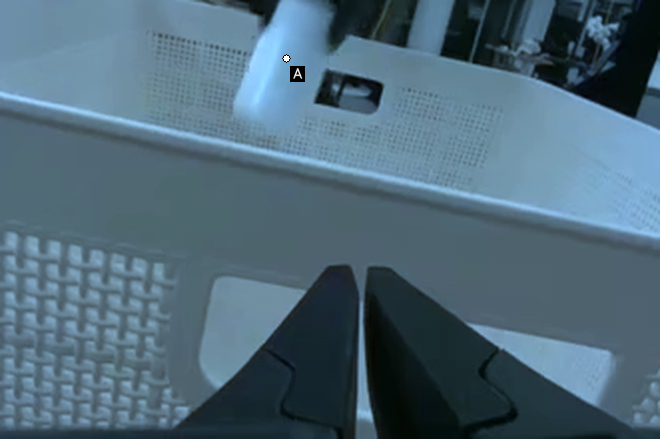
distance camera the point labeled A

343mm

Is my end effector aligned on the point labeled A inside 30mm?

yep

